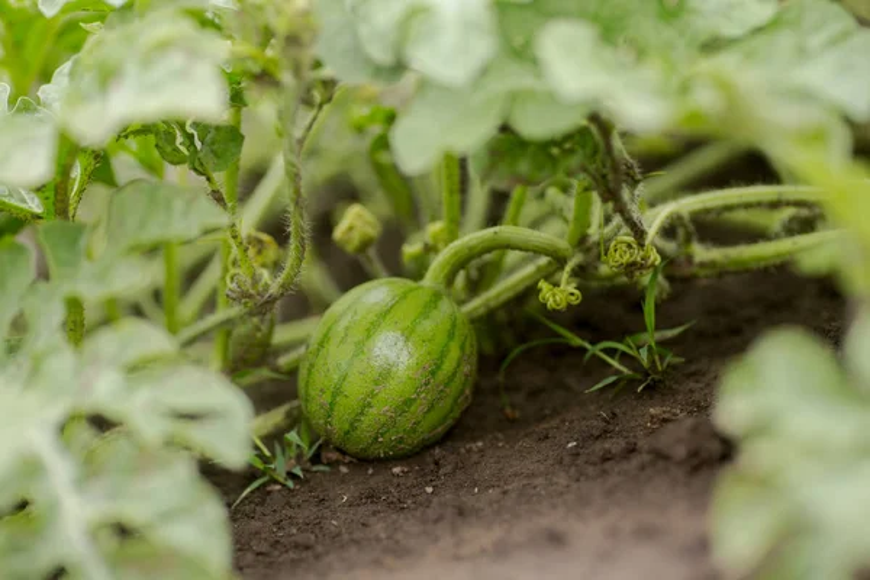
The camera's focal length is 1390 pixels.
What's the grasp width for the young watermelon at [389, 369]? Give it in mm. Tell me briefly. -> I'd put it at 75 millimetres.
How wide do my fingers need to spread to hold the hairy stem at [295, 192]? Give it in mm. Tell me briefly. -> Maybe 6 millimetres.
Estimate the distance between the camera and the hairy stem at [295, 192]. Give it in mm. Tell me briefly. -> I'd say 545 millimetres.
